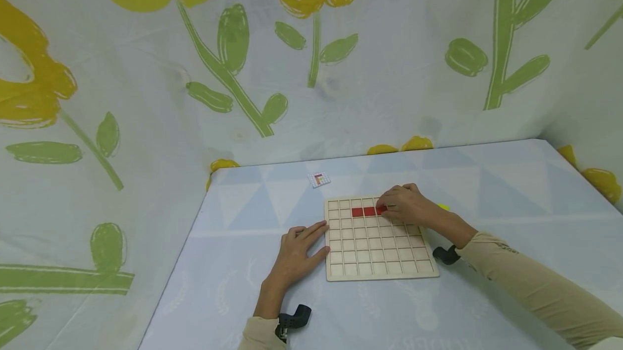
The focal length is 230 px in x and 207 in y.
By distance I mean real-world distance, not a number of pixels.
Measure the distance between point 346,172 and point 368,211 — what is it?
0.15m

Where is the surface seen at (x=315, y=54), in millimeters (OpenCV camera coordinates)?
(8, -294, 512)

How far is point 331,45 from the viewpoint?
49.6cm

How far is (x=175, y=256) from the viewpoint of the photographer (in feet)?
1.90

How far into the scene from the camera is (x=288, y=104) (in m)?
0.61

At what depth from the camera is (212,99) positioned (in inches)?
23.49

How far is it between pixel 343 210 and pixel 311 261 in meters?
0.16

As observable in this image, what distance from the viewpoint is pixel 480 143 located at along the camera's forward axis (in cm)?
66.4

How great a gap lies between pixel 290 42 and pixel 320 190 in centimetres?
39.6

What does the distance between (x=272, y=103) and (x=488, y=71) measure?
1.678 feet

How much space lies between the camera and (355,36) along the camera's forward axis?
18.70 inches

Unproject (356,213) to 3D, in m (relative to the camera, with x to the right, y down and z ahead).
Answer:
(0.112, 0.106, 0.577)

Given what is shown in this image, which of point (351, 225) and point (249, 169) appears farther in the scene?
point (249, 169)

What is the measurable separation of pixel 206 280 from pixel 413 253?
0.46 metres

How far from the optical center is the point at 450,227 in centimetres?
41.8

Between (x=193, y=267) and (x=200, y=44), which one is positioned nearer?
(x=200, y=44)

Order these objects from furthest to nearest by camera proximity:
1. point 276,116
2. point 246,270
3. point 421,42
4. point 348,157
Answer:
point 348,157 > point 276,116 > point 246,270 > point 421,42

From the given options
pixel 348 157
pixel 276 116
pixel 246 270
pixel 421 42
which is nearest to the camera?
pixel 421 42

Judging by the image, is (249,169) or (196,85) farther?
(249,169)

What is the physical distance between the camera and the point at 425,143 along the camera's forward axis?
68.3cm

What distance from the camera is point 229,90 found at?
579 millimetres

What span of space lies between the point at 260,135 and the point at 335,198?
0.978 feet

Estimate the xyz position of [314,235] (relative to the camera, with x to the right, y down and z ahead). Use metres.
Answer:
(0.007, 0.154, 0.534)
